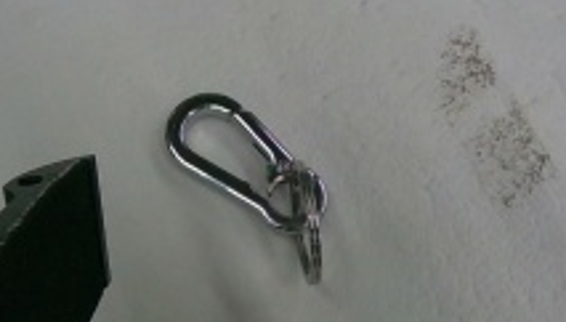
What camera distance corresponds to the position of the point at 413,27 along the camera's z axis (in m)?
0.176

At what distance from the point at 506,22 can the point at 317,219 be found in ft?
0.289

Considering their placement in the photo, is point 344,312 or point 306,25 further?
point 306,25

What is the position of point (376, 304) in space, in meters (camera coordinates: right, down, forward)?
(0.025, 0.038, 0.151)

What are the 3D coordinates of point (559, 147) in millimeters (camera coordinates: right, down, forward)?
(81, -4, 168)

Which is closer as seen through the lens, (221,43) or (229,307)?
(229,307)

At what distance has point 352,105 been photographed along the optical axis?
167 millimetres

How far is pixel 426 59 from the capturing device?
0.567ft

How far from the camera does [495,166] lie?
0.540ft

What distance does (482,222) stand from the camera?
16.0cm

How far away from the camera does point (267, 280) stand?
0.151 m

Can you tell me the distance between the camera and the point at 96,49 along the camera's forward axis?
166 mm

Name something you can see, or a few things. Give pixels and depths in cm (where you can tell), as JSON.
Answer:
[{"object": "split ring", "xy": [309, 222]}, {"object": "small silver carabiner clip", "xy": [245, 161], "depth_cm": 16.0}]

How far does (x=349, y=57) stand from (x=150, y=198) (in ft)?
0.232

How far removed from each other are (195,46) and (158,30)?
0.039ft

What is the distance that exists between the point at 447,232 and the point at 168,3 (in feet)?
0.343

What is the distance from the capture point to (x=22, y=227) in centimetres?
7.4
